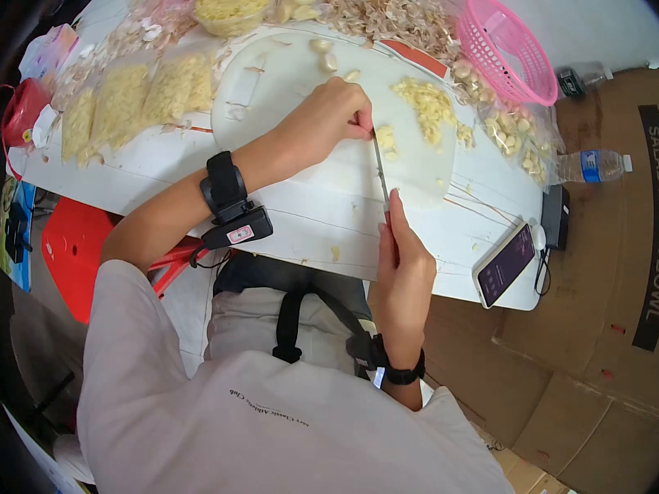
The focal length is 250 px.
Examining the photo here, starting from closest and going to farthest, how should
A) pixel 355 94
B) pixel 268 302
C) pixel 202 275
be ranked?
pixel 355 94 < pixel 268 302 < pixel 202 275

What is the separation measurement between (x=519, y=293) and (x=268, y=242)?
0.485m

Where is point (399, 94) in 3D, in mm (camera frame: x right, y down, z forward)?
(90, -206, 286)

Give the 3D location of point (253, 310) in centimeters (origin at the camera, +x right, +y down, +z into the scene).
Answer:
(-11.7, 9.8, 37.0)

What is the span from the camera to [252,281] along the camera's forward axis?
39.9 centimetres

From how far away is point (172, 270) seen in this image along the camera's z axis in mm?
705

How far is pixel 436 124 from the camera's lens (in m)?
0.294

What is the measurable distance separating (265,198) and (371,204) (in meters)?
0.125

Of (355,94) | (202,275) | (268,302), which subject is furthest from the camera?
(202,275)

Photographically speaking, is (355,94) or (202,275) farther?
(202,275)

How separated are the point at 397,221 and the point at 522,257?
0.301m

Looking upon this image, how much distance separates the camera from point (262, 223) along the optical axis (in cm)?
23.9

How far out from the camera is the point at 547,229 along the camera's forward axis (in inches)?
14.07

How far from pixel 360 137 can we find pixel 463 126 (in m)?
0.189

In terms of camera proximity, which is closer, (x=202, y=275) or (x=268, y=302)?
(x=268, y=302)

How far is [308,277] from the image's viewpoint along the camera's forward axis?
0.446 m

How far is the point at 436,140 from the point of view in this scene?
29.8 centimetres

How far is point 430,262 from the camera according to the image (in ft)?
0.736

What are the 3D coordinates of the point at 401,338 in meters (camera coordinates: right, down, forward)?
(0.071, 0.092, 0.235)

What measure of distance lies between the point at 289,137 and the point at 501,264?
0.368 metres

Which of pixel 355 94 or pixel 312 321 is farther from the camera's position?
pixel 312 321

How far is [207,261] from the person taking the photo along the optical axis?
2.986 ft

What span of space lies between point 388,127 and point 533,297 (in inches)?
17.83
